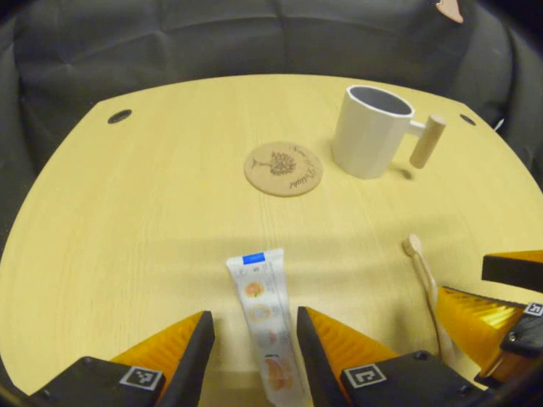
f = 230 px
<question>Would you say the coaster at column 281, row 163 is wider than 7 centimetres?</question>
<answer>Yes</answer>
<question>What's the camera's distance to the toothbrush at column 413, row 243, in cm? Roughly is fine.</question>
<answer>19 centimetres</answer>
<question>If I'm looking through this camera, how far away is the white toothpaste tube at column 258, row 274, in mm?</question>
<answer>184 millimetres</answer>
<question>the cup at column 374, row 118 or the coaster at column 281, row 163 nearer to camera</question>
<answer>The cup</answer>
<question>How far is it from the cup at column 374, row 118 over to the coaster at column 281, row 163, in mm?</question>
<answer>130 millimetres</answer>
